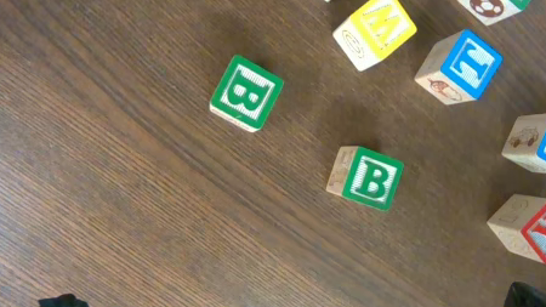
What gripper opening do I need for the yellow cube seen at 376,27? 4.1cm
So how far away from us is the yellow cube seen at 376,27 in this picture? 21.6cm
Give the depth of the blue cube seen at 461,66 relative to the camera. 22.5cm
